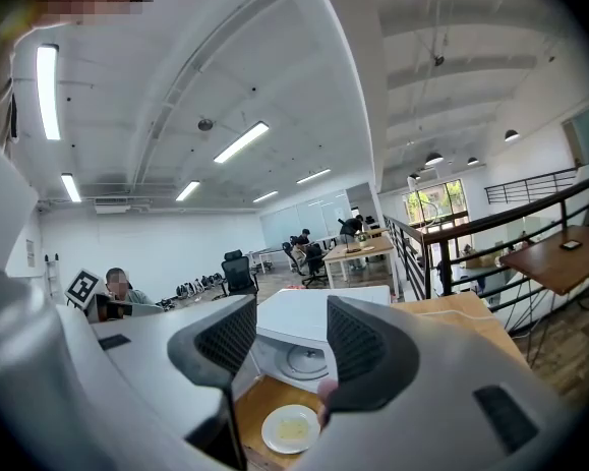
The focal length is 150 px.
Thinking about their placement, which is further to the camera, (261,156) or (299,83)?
(261,156)

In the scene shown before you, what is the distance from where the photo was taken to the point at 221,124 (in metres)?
2.271

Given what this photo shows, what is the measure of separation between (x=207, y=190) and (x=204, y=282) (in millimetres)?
2931

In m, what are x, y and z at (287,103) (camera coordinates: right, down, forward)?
(-0.126, -2.395, 2.222)

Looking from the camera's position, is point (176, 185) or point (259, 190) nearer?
point (176, 185)

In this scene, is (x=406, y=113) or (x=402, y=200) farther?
(x=402, y=200)

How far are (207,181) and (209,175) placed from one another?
0.361 meters

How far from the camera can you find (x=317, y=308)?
1.436 ft

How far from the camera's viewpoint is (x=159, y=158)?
245.5 centimetres

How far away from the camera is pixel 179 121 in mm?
1866

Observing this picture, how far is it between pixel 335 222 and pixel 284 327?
16.096ft

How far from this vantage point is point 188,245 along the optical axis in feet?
13.856

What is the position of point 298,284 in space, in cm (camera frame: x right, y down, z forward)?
(9.2, 110.5, 340.4)

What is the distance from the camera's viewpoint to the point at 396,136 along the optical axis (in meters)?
3.191

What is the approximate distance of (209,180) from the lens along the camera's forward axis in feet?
13.768

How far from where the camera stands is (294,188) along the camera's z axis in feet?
18.372

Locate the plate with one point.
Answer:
(292, 429)

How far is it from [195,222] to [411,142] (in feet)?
23.270
